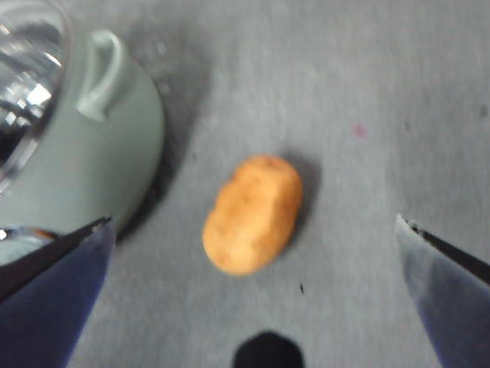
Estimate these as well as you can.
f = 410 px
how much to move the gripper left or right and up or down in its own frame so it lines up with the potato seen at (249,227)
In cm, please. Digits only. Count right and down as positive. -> (-0.9, 8.0)
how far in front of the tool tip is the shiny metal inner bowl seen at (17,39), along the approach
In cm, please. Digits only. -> 29.7
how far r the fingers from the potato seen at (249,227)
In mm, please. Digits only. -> 152
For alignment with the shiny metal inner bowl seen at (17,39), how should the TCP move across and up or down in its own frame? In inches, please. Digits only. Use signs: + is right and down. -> (-9.4, -1.1)
